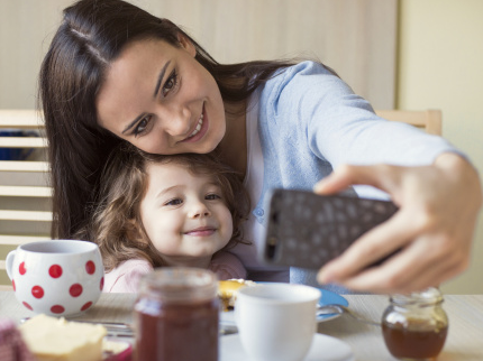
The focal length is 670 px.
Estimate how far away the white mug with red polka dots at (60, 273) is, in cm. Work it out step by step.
Endpoints: (6, 274), (104, 274)
Actual size ≈ 13.2 cm
Apparent size = 104 − 6 = 98 px
Depth = focal length × actual size ÷ apparent size = 670 × 13.2 ÷ 98 = 90.2 cm
